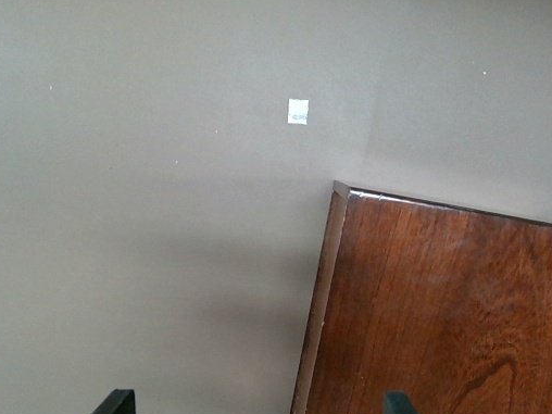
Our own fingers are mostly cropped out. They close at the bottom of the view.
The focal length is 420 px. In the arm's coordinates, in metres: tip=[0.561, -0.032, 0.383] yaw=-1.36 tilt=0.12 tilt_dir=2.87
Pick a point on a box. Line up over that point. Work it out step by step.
Box: at (478, 347)
Where the gripper would land: (294, 232)
Gap right in the image ≈ 0.158 m
Gap up in the image ≈ -0.061 m
Image right, in the arm's axes = (cos(yaw), sin(yaw)) = (cos(-1.36), sin(-1.36)) = (0.209, -0.978)
Image up, in the arm's axes = (-sin(yaw), cos(yaw)) = (0.978, 0.209)
Move = gap right × image right + gap up × image up = 0.158 × (0.209, -0.978) + (-0.061) × (0.978, 0.209) = (-0.027, -0.167) m
New position = tip + move = (0.561, -0.032) + (-0.027, -0.167) = (0.534, -0.199) m
Length of the move = √((-0.027)² + (-0.167)²) = 0.169 m
Already lined up (within 0.02 m)? 0.169 ≥ 0.02, so no
